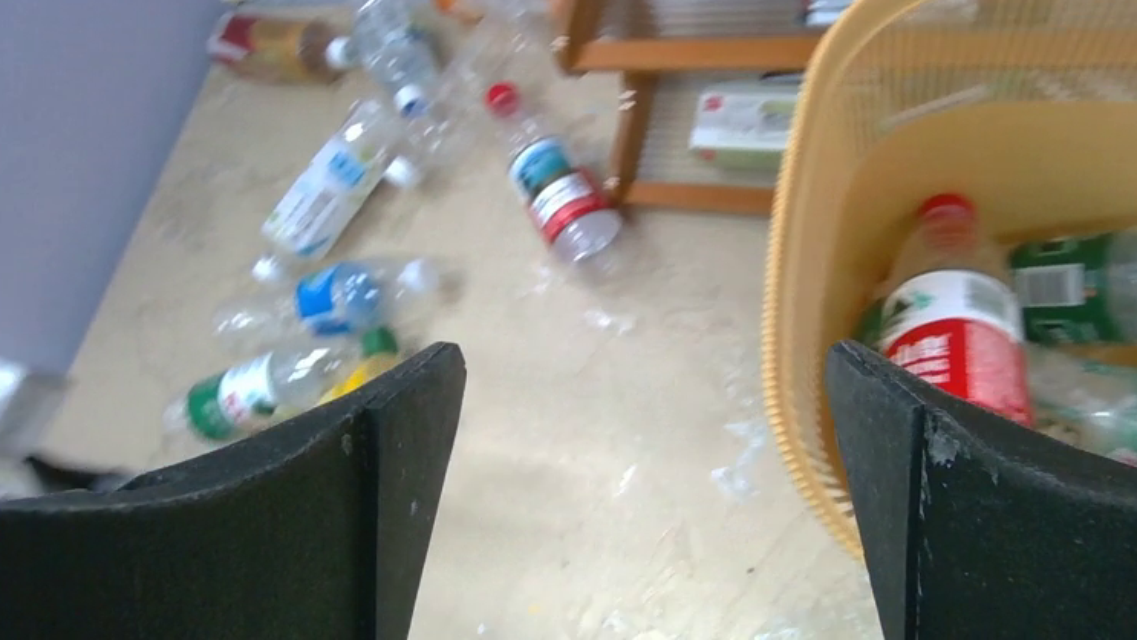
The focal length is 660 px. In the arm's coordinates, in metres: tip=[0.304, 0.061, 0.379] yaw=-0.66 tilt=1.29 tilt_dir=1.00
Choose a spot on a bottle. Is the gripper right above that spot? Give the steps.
Bottle: at (951, 314)
Where the gripper would land: (807, 485)
Gap right in the picture ≈ 0.088 m
Gap up in the picture ≈ 0.056 m
Picture right, in the arm's axes = (cos(yaw), sin(yaw)) = (cos(-0.66), sin(-0.66)) = (0.790, -0.613)
Picture up, in the arm's axes = (-sin(yaw), cos(yaw)) = (0.613, 0.790)
Move = gap right × picture right + gap up × picture up = 0.088 × (0.790, -0.613) + 0.056 × (0.613, 0.790) = (0.104, -0.010) m
Goal = tip + move = (0.304, 0.061) + (0.104, -0.010) = (0.408, 0.051) m
Length of the move = √(0.104² + (-0.010)²) = 0.104 m
Lined up (within 0.02 m)? 0.104 ≥ 0.02, so no
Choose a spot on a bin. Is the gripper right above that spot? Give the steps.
Bin: at (1045, 77)
Where the gripper would land: (807, 485)
Gap right in the picture ≈ 0.144 m
Gap up in the picture ≈ 0.157 m
Picture right, in the arm's axes = (cos(yaw), sin(yaw)) = (cos(-0.66), sin(-0.66)) = (0.790, -0.613)
Picture up, in the arm's axes = (-sin(yaw), cos(yaw)) = (0.613, 0.790)
Move = gap right × picture right + gap up × picture up = 0.144 × (0.790, -0.613) + 0.157 × (0.613, 0.790) = (0.210, 0.036) m
Goal = tip + move = (0.304, 0.061) + (0.210, 0.036) = (0.514, 0.097) m
Length of the move = √(0.210² + 0.036²) = 0.213 m
Lined up (within 0.02 m)? 0.213 ≥ 0.02, so no
